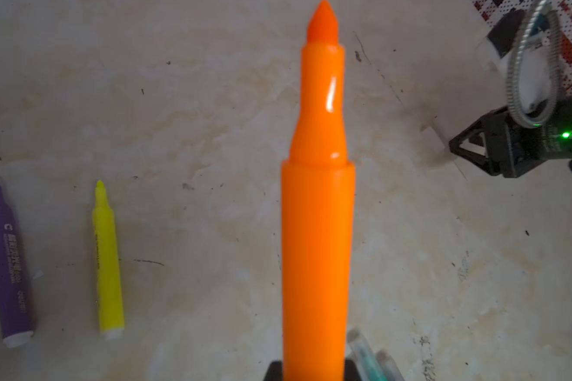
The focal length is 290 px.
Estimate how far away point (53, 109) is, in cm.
26.8
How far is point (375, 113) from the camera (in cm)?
40.3
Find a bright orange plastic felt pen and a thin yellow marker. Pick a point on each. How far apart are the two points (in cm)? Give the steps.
Bright orange plastic felt pen: at (317, 242), depth ≈ 6.1 cm
Thin yellow marker: at (107, 262), depth ≈ 22.9 cm
Difference in the image plane ≈ 16.3 cm
Depth difference = 22.9 − 6.1 = 16.8 cm
Distance = √(difference in the image plane² + depth difference²) = √(16.3² + 16.8²) = 23.4 cm
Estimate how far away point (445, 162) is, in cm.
41.2
